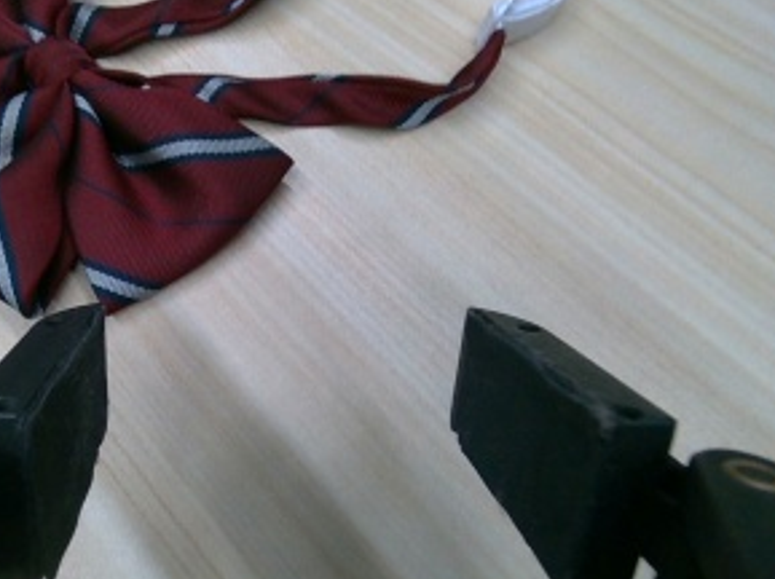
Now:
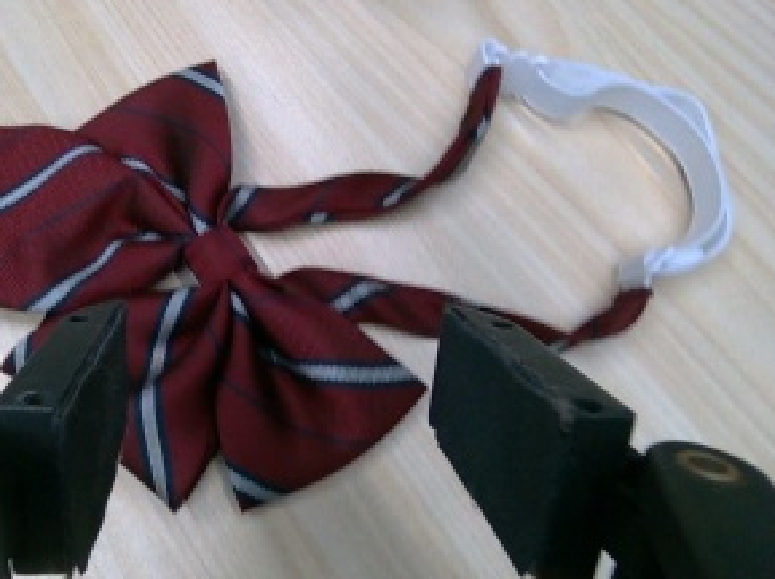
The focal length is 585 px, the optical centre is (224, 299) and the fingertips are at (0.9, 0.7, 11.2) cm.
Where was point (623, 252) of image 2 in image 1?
[478, 24]
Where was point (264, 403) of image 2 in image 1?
[124, 199]
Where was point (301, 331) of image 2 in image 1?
[153, 113]
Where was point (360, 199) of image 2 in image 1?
[206, 8]
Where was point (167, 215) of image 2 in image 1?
[2, 31]
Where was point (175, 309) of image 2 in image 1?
[14, 114]
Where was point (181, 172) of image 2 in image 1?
[18, 1]
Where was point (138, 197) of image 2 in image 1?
out of view
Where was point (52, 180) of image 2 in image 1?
out of view
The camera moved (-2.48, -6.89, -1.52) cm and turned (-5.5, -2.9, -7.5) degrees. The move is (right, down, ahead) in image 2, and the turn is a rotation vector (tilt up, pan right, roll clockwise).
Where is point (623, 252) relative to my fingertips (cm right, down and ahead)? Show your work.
Same point in image 1: (478, 24)
Lens distortion: small
Without the rotation = (478, 24) rotated by (5.5, 2.9, 7.5) degrees = (568, -15)
Shift in y = -15 − 252 = -267 px
Pixels from centre = -15 − 299 = -314 px
Depth = (focal length × move down − pixels from centre × move ahead) / shift = (585 × (-6.89) − (-314) × (-1.52)) / (-267) = (-4030.65 − 477.28) / (-267) = -4507.93 / (-267) = 16.9 cm
Right of the camera ≈ 11.7 cm
Down from the camera ≈ -1.4 cm
Offset = (right, down, depth) − fingertips = (11.7, -1.4, 16.9) − (0.9, 0.7, 11.2) = (10.8, -2.1, 5.7) cm
Between the fingers? no
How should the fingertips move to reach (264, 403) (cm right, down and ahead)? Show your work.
Same point in image 1: (124, 199)
Lens distortion: small
Without the rotation = (124, 199) rotated by (5.5, 2.9, 7.5) degrees = (170, 131)
Shift in y = 131 − 403 = -272 px
Pixels from centre = 131 − 299 = -168 px
Depth = (focal length × move down − pixels from centre × move ahead) / shift = (585 × (-6.89) − (-168) × (-1.52)) / (-272) = (-4030.65 − 255.36) / (-272) = -4286.01 / (-272) = 15.8 cm
Right of the camera = (x − centre x) × depth / focal length = (264 − 224) × 15.8 / 585 = 1.1 cm
Down from the camera = (y − centre y) × depth / focal length = (403 − 299) × 15.8 / 585 = 2.8 cm
Offset = (right, down, depth) − fingertips = (1.1, 2.8, 15.8) − (0.9, 0.7, 11.2) = (0.2, 2.1, 4.6) cm
Between the fingers? no
